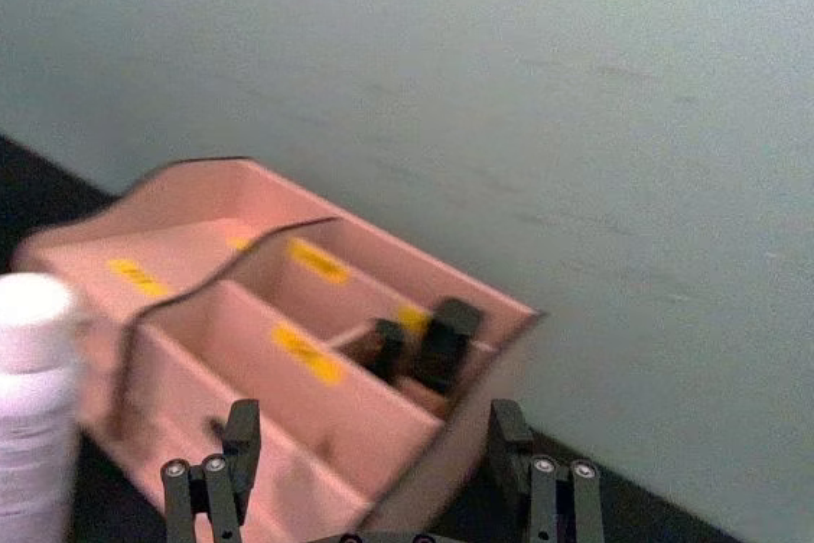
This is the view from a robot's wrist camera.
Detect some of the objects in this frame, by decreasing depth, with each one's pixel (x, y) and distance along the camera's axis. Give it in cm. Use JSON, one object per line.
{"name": "black plastic object", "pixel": [390, 337], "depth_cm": 31.2}
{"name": "black plastic object", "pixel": [443, 347], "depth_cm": 29.5}

